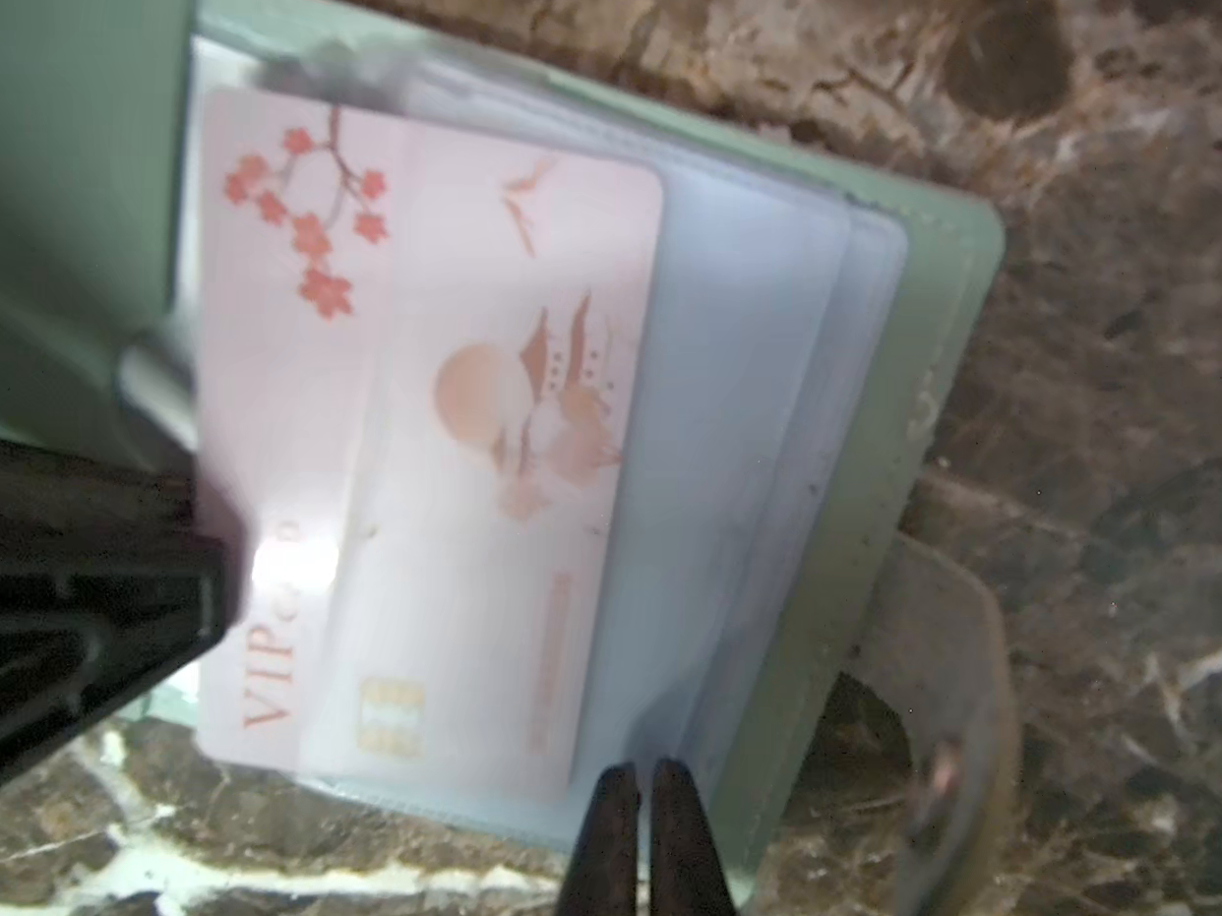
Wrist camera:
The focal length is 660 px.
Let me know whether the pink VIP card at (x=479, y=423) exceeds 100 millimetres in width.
No.
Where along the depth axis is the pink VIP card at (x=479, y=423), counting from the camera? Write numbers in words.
Eighty-five millimetres.
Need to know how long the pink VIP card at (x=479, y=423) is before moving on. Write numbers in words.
Eighty-six millimetres.
